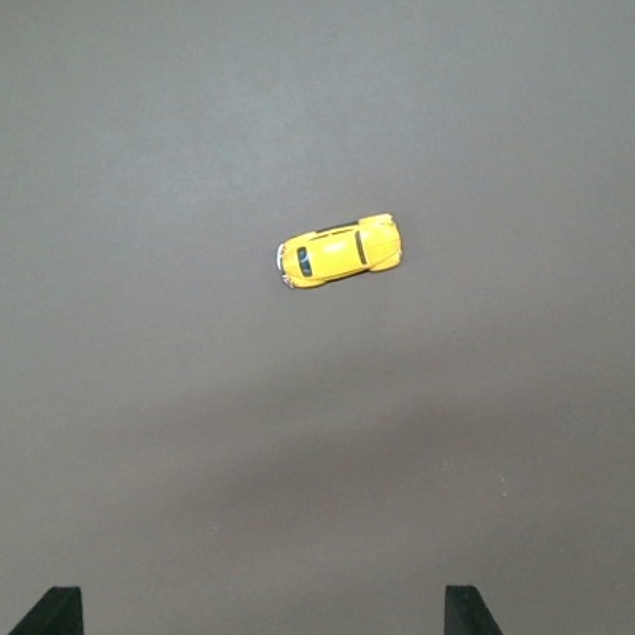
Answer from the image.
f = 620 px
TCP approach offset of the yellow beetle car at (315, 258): 0.377 m
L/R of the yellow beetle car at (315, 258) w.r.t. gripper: right
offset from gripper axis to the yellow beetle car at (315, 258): right 0.020 m, up 0.121 m
